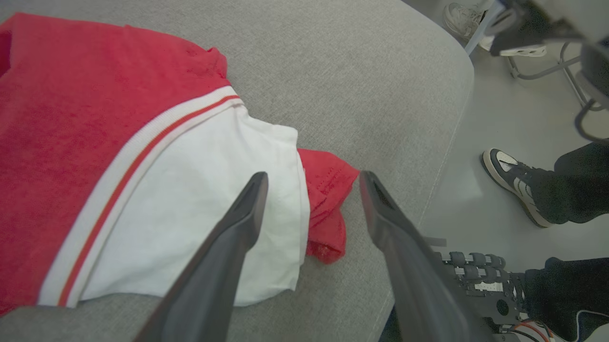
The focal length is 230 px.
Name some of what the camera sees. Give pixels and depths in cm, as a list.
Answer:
- white sleeve (199,200): 14.9 cm

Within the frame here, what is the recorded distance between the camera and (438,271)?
60mm

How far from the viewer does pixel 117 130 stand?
0.15 meters

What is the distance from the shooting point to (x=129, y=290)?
0.411 ft

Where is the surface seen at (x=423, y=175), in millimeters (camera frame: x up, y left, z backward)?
(-12, -123, -237)

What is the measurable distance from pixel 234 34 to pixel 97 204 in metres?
0.20

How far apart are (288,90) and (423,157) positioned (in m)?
0.16

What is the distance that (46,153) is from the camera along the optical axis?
5.56 inches

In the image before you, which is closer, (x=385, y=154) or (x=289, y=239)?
(x=289, y=239)

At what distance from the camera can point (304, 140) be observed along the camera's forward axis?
20.6 centimetres

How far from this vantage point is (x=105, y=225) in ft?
0.44

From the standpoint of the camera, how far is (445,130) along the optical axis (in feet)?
0.89

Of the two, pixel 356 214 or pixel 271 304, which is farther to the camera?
pixel 356 214

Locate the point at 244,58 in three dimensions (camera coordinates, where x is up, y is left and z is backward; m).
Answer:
(0.105, 0.059, -0.231)

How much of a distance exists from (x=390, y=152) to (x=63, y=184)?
261 mm

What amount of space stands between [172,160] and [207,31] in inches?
6.21

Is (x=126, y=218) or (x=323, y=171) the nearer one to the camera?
(x=126, y=218)

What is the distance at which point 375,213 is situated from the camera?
81 millimetres
